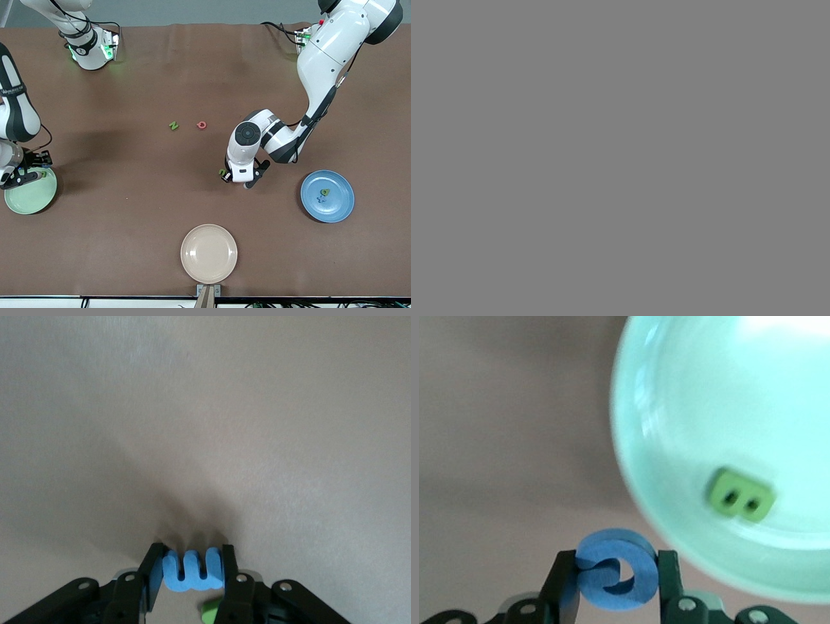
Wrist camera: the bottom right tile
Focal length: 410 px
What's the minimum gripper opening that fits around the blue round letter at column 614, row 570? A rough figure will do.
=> 1 inch
